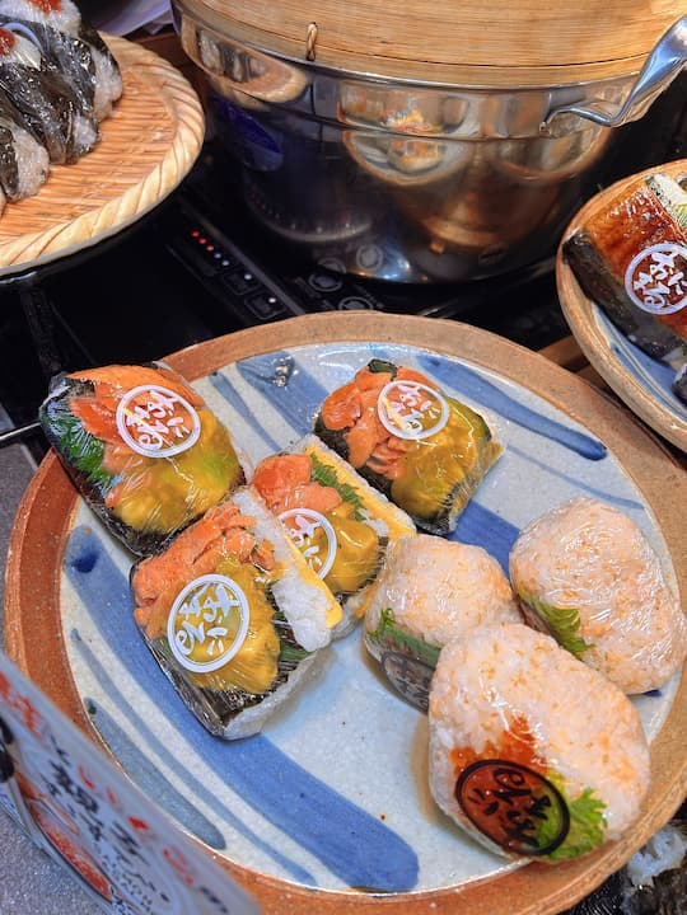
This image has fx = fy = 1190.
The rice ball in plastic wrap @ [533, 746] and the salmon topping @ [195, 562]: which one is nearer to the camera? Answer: The rice ball in plastic wrap sits closer.
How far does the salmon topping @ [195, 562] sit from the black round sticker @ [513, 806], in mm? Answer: About 146 mm apart.
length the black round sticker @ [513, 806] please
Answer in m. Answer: Around 0.040 m long.
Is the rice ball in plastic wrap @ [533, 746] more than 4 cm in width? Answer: Yep
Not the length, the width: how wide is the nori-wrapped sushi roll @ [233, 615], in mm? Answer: Something like 74 mm.
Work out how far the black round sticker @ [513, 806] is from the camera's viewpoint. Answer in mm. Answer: 389 mm, roughly.
